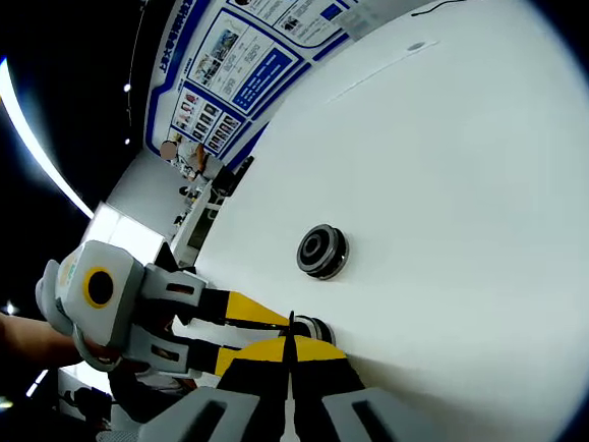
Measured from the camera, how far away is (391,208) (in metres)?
0.150

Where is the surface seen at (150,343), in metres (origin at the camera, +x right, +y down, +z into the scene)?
(-0.105, 0.087, 0.111)

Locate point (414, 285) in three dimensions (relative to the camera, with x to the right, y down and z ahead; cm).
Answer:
(6.9, 3.6, 10.6)

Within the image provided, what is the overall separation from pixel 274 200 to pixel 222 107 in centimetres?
277.1

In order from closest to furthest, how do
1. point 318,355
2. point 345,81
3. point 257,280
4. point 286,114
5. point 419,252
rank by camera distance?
point 318,355 < point 419,252 < point 257,280 < point 345,81 < point 286,114

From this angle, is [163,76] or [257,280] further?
[163,76]

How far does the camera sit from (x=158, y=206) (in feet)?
11.926

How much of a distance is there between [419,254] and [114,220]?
464.6 centimetres

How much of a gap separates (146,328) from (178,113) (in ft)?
11.559

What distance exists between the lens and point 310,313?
157mm

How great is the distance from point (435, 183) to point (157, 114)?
3.949 meters

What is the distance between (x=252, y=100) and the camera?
7.594 ft

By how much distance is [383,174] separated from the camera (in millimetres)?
176

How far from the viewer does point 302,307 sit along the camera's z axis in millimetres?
168

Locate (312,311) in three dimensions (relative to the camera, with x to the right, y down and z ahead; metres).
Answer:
(0.014, 0.070, 0.157)

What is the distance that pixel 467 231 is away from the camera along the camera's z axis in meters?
0.094

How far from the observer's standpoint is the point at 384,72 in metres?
0.287

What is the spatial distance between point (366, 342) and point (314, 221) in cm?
13.4

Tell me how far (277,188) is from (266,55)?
219.5cm

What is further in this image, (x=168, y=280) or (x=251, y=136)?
(x=251, y=136)

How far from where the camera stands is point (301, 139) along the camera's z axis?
406 mm

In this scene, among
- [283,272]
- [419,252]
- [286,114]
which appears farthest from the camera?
[286,114]

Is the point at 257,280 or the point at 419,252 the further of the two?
the point at 257,280
